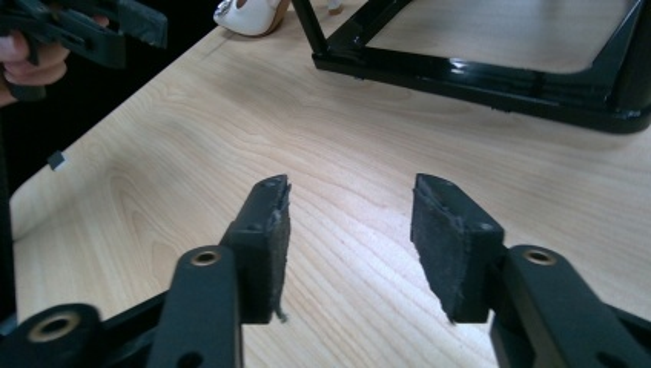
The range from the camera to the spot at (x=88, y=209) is 0.353 meters.
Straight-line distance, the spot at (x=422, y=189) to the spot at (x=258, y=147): 0.228 meters.
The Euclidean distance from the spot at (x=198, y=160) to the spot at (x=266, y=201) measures 0.268 meters.
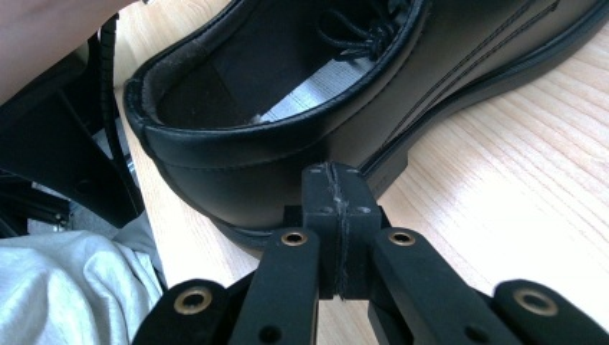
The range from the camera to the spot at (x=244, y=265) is 0.169 meters.
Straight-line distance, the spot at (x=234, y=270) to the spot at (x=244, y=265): 0.007 meters.
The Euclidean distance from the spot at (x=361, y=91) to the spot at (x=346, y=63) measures 0.138 meters.
